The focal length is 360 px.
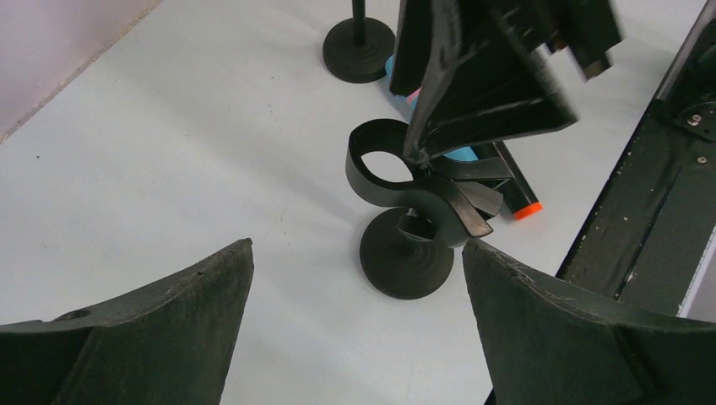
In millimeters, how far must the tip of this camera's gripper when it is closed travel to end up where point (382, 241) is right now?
280

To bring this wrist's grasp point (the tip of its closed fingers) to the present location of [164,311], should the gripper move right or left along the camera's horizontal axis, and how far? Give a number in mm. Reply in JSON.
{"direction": "left", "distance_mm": 43}

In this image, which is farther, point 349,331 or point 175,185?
point 175,185

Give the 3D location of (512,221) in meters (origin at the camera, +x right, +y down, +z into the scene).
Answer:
(0.185, 0.022, 0.441)

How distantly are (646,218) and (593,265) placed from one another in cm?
9.3

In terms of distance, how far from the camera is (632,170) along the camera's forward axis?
45.4 cm

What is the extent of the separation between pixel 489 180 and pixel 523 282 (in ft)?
0.44

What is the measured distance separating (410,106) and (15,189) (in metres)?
0.54

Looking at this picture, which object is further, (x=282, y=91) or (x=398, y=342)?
(x=282, y=91)

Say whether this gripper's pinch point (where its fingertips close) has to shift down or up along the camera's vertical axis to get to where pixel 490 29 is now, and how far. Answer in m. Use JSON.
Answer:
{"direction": "up", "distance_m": 0.082}

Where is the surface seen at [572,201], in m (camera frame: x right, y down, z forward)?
(0.262, -0.002, 0.446)

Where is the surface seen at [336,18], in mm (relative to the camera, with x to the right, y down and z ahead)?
(-37, -285, 557)

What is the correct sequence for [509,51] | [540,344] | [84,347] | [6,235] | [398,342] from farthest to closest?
[6,235] → [398,342] → [509,51] → [540,344] → [84,347]

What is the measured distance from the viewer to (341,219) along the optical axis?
450mm

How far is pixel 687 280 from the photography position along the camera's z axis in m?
0.41

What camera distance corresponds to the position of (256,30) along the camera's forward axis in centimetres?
55.5

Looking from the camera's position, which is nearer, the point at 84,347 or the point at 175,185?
the point at 84,347

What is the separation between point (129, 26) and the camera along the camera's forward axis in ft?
1.88

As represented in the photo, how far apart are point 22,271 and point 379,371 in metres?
0.45

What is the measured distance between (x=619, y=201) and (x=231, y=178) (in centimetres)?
48.8

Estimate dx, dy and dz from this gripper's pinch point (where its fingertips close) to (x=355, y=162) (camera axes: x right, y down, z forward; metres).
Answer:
(-0.002, -0.043, 0.061)

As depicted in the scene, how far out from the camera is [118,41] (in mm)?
561

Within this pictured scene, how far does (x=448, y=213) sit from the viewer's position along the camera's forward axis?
0.699ft

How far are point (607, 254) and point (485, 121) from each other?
356 millimetres

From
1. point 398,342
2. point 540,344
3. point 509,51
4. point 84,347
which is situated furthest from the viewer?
point 398,342

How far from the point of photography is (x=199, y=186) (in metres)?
0.47

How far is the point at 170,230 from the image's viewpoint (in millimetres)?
453
